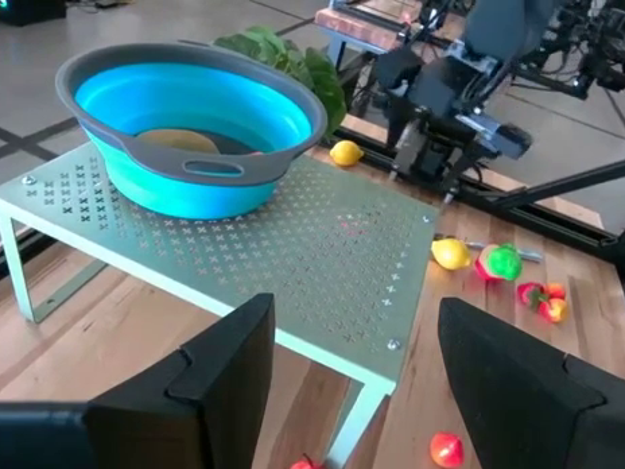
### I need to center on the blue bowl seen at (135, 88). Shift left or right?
left

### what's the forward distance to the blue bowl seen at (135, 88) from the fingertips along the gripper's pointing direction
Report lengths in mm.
309

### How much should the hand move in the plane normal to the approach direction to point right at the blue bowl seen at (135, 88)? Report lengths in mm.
left 171, up 56

